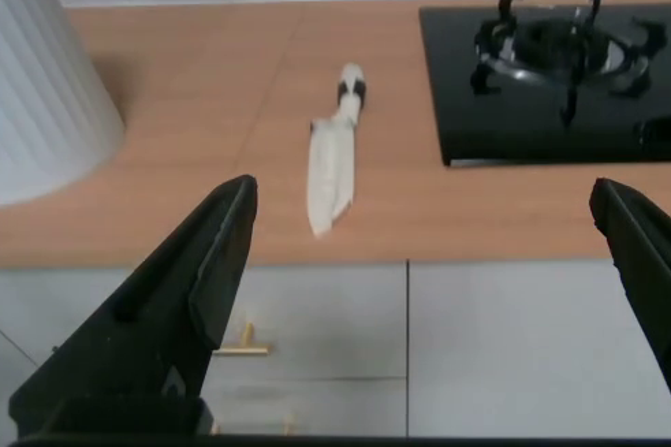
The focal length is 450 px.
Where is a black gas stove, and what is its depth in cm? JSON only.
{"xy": [615, 78], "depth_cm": 51.7}
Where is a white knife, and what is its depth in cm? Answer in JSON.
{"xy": [331, 167], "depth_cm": 38.7}
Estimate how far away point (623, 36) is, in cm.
59.1
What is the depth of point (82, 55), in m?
0.41
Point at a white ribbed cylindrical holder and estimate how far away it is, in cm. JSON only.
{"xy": [21, 85], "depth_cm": 34.6}
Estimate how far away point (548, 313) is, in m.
0.43
